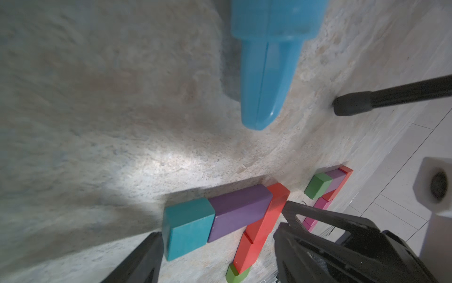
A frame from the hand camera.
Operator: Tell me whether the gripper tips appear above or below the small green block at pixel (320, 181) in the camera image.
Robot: Below.
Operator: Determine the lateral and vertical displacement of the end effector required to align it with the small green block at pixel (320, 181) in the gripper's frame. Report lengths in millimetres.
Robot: Right: 132 mm, then down: 42 mm.
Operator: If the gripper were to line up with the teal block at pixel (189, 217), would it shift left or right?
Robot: Left.
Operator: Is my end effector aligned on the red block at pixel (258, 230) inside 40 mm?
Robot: No.
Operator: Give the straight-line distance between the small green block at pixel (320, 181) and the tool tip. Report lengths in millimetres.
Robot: About 173 mm.
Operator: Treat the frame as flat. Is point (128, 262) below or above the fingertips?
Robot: Below.
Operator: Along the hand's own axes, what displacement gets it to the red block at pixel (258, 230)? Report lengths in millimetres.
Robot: Right: 38 mm, then down: 52 mm, then forward: 43 mm.
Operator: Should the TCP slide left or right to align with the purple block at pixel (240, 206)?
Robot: Right.
